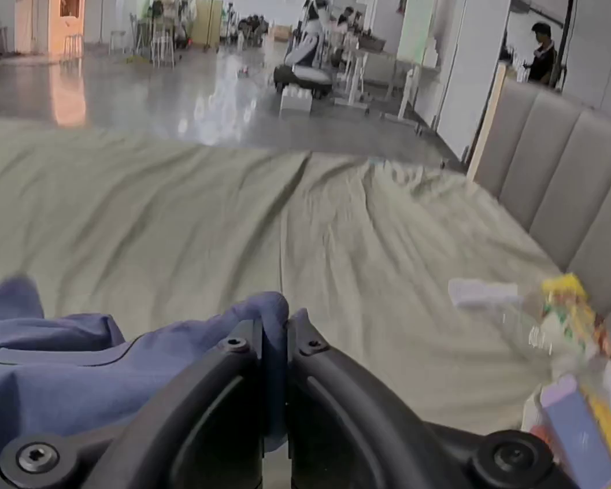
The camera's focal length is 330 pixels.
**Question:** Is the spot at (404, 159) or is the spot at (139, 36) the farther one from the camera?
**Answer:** The spot at (139, 36)

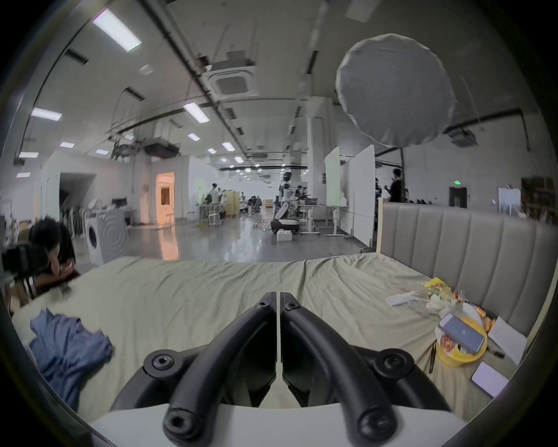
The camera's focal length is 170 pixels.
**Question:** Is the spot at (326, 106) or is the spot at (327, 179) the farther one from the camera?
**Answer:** The spot at (326, 106)

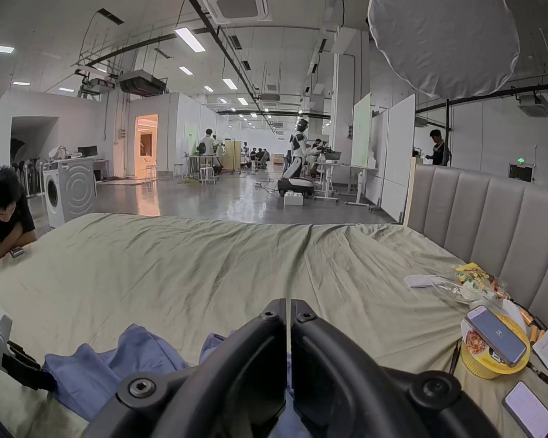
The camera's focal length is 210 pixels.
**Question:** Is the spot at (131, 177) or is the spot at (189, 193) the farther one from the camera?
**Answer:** The spot at (131, 177)

